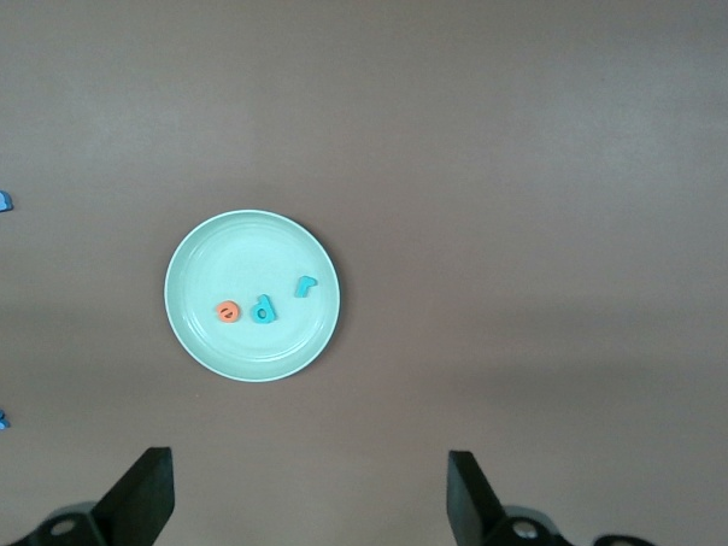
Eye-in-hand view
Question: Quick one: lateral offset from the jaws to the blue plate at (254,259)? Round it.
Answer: Left 9 cm.

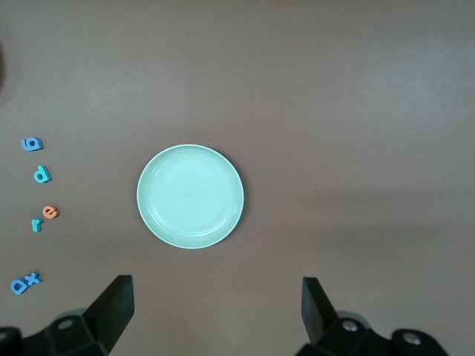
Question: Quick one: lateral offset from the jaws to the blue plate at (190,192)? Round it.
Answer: Left 8 cm.

